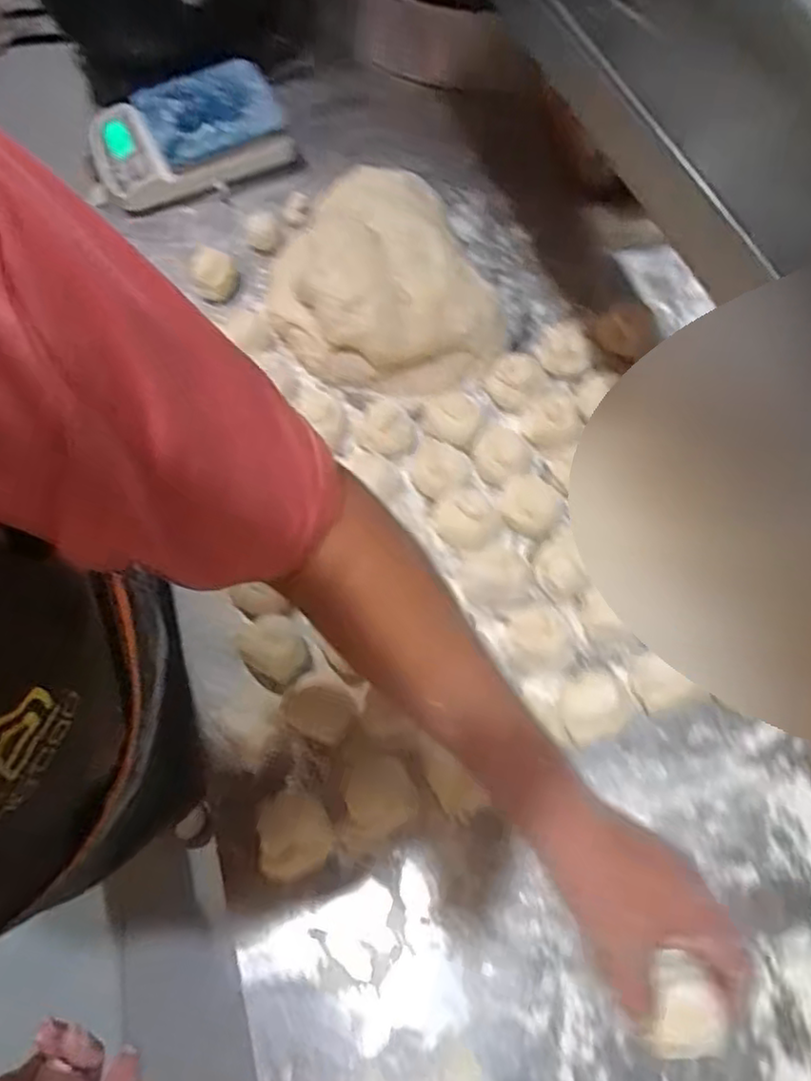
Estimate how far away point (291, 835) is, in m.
0.461
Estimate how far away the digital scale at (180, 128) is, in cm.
77.4
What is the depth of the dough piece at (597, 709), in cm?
50.8
